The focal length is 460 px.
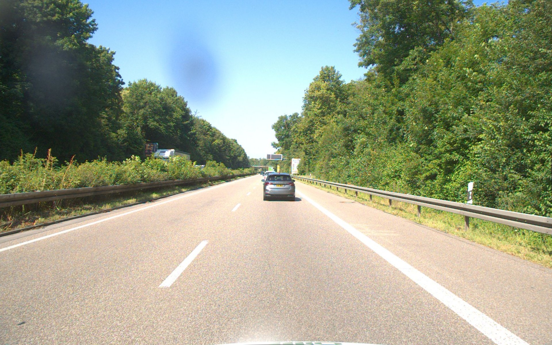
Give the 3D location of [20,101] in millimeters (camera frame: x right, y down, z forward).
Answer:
(-29071, -7234, 51928)

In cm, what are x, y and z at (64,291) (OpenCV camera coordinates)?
(-271, 146, 583)

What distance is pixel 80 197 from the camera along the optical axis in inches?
729

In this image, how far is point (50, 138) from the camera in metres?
53.8

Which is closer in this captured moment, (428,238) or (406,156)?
(428,238)

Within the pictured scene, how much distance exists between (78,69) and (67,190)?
39.4m

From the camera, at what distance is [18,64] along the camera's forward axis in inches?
1741

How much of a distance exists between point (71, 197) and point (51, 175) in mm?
926

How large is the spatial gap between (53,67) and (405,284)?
47.7 m

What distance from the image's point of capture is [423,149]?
76.7 feet

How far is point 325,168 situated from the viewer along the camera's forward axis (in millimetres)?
56163

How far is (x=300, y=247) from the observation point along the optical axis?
30.5ft

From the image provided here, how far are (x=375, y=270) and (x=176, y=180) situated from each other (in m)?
27.0

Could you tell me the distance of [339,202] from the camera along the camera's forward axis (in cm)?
2308

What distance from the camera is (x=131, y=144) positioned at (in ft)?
251

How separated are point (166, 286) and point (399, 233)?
7133 millimetres

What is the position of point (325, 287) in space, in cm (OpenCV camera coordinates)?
(59, 150, 618)

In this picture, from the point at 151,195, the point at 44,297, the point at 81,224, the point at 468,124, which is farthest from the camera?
the point at 151,195

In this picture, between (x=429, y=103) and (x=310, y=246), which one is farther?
(x=429, y=103)

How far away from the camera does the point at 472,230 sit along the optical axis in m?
11.9

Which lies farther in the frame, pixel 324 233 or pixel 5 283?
pixel 324 233

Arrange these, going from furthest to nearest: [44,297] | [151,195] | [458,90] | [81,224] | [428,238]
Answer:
[151,195]
[458,90]
[81,224]
[428,238]
[44,297]

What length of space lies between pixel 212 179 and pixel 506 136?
4426cm
